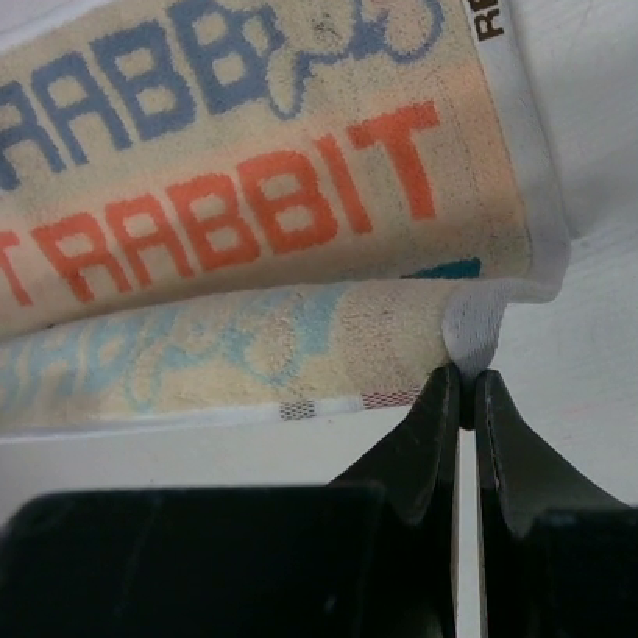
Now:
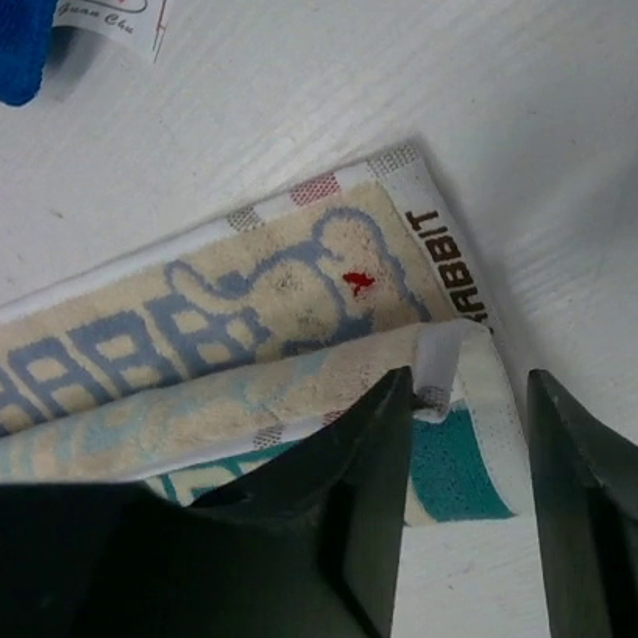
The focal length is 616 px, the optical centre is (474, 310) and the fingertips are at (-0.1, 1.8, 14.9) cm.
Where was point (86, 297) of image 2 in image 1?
[113, 4]
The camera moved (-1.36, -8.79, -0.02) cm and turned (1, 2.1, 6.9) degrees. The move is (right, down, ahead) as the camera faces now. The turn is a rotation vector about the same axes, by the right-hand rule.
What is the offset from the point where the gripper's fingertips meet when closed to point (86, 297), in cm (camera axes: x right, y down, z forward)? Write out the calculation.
Same point in image 1: (113, 4)
Lens distortion: small
Corrected for the turn = (113, 4) rotated by (-1, -2.1, -6.9) degrees = (51, 58)
Shift in y = 58 - 297 = -239 px
Pixels from centre = 58 - 310 = -252 px
Depth = (focal length * move down - pixels from centre * move ahead) / shift = (616 * (-8.79) - (-252) * (-0.02)) / (-239) = (-5414.64 - 5.04) / (-239) = -5419.68 / (-239) = 22.7 cm
Right of the camera: about -14.5 cm
Down from the camera: about -0.5 cm
Offset = (right, down, depth) - fingertips = (-14.5, -0.5, 22.7) - (-0.1, 1.8, 14.9) = (-14.4, -2.3, 7.8) cm
Between the fingers? no
